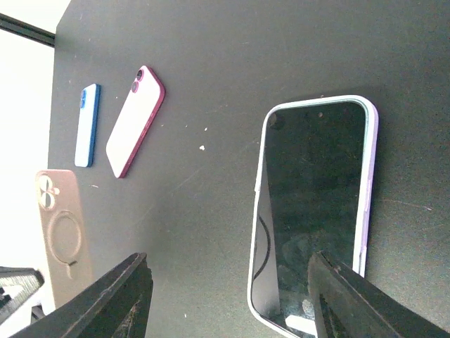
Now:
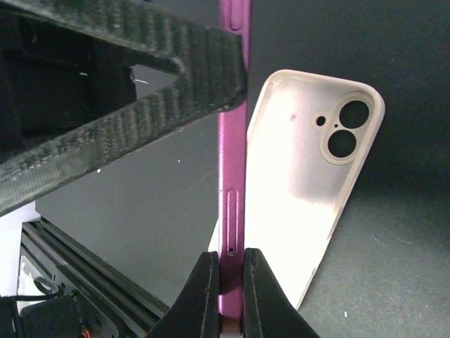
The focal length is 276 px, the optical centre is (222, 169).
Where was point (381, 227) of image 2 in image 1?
[190, 259]
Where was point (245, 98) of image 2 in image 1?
moved
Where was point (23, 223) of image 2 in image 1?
[32, 307]
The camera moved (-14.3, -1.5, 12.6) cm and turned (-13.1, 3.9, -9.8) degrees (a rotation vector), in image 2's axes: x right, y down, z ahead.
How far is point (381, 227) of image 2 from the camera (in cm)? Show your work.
Match in image 1: (190, 259)
Lens distortion: small
With the camera's turn undone = (190, 259) rotated by (13.1, -3.9, 9.8) degrees = (163, 186)
Parallax in x = 163 - 381 = -218 px
Pixels from centre = 163 - 222 = -59 px
Depth = (focal length × move right - pixels from centre × move ahead) / parallax = (276 × (-14.3) - (-59) × 12.6) / (-218) = (-3946.8 - (-743.4)) / (-218) = -3203.4 / (-218) = 14.7 cm
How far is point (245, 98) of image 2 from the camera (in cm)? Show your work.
Match in image 1: it moved, so can't triangulate
Depth by eye ≈ 7.3 cm
